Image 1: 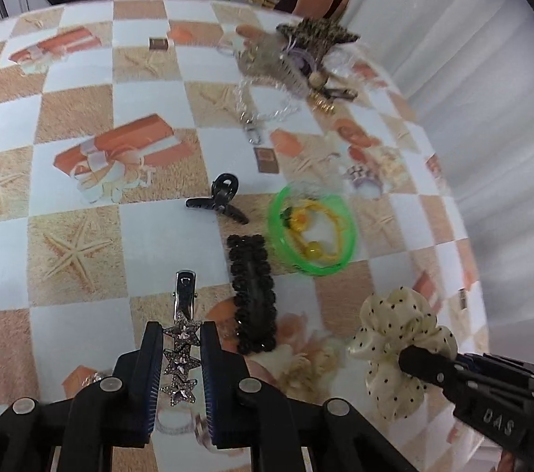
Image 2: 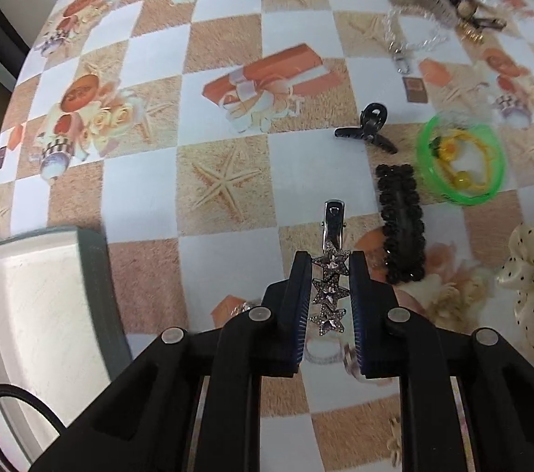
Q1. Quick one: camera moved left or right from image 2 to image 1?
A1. Right.

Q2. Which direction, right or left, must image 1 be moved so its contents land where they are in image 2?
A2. Right.

